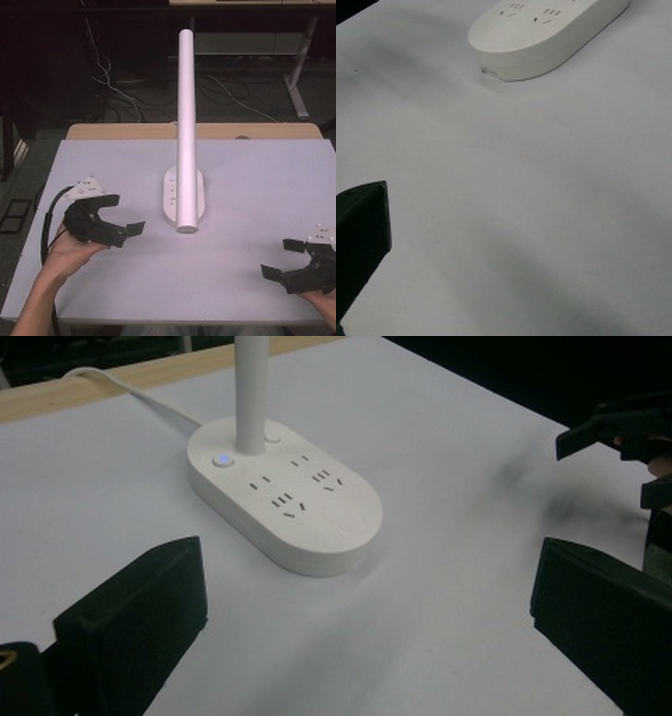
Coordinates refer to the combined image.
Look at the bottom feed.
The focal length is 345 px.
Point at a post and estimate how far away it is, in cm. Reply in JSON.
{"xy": [251, 392], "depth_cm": 24.3}
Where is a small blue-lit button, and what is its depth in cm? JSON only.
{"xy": [222, 460], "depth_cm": 26.8}
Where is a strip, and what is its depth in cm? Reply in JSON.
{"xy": [284, 498], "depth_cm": 25.8}
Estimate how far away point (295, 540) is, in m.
0.232
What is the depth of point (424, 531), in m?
0.307
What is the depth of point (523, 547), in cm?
31.9
